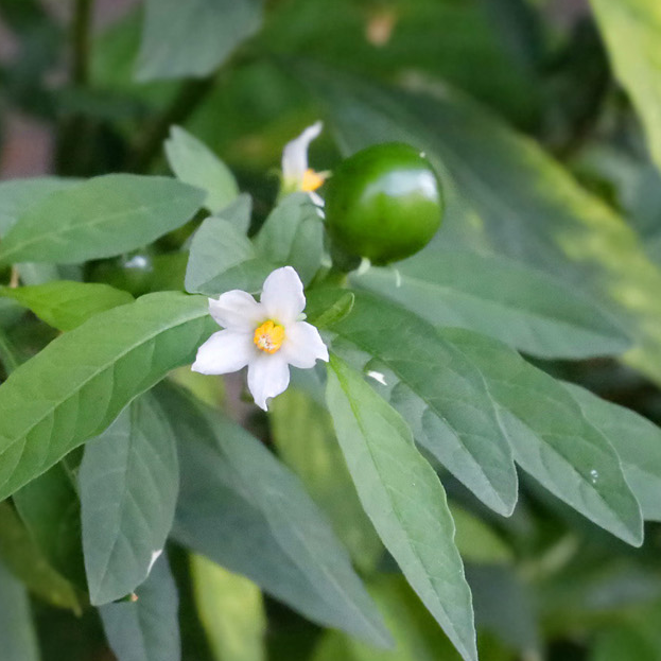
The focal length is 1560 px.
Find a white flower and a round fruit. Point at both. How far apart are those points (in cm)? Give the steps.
White flower: at (262, 336), depth ≈ 16.9 cm
Round fruit: at (384, 203), depth ≈ 17.9 cm
Offset across the image ≈ 2.2 cm
Depth offset = 17.9 - 16.9 = 1.0 cm
Distance = √(offset across the image² + depth offset²) = √(2.2² + 1.0²) = 2.4 cm
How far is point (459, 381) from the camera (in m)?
0.169
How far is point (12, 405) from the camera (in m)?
0.164
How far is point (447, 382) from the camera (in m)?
0.169
